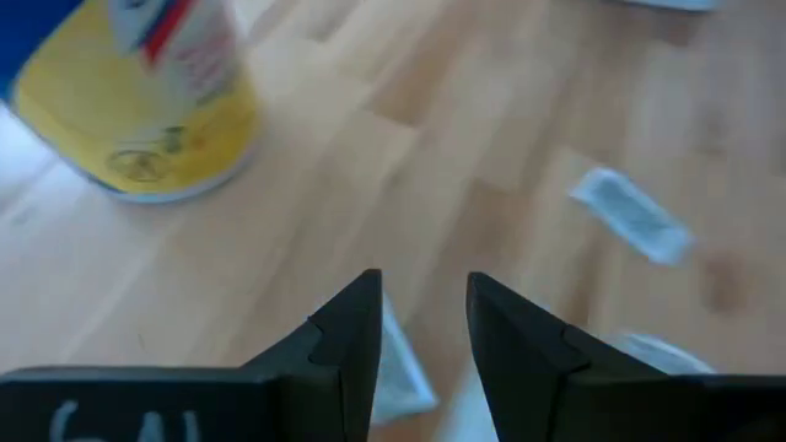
Which direction, left or right, aligns the end effector with the white packet at 626,215? -> To line up with the white packet at 626,215, the gripper must shift right.
Find the depth of the white packet at 626,215. -> The range from the camera to the white packet at 626,215 is 0.234 m.
